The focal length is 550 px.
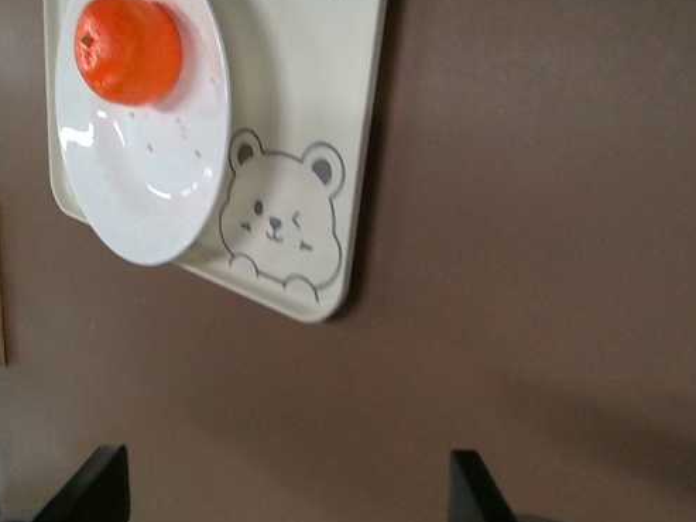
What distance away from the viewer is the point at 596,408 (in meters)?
0.257

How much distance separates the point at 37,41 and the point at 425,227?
461 mm

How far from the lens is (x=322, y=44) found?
319mm

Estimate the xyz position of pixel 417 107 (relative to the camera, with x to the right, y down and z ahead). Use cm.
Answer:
(3.6, -8.0, 28.7)

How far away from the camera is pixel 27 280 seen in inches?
24.91

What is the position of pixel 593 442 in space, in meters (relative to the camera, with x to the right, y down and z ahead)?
(0.116, 0.086, 0.260)

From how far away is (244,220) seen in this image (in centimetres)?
38.2

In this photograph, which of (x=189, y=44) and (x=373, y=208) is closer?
(x=373, y=208)

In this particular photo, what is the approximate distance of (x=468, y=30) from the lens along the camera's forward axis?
26.4cm

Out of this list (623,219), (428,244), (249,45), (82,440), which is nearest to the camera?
(623,219)

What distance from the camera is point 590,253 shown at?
0.248 m

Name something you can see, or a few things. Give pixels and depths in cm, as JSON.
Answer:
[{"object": "orange", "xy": [129, 47], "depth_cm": 35.1}, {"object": "plate", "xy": [150, 198], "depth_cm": 44.8}]

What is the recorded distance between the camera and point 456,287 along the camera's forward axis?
29.0 centimetres

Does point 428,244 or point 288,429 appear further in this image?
point 288,429

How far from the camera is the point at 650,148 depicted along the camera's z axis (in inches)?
8.94

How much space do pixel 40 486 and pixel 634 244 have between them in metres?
0.790

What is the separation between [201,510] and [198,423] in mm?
85
